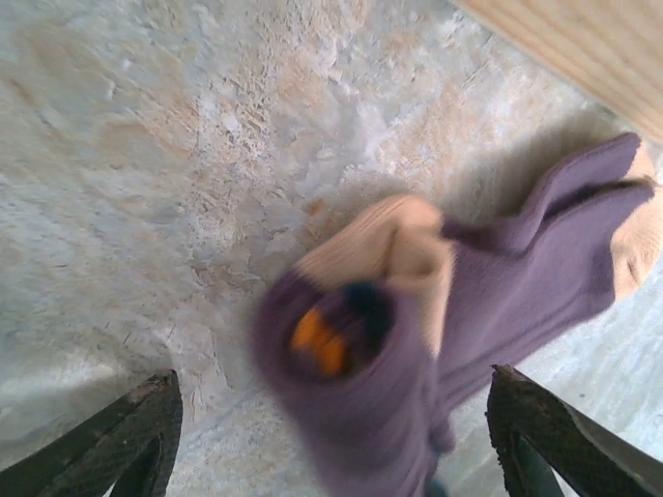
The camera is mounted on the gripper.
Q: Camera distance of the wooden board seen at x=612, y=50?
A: About 11.0 cm.
